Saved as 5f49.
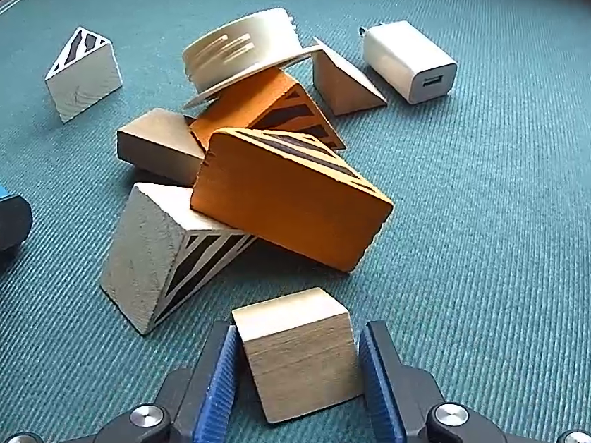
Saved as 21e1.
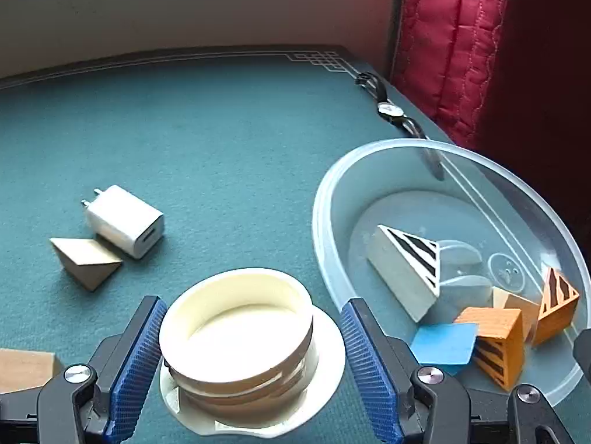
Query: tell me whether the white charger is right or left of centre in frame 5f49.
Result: Right
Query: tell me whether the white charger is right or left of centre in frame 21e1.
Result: Left
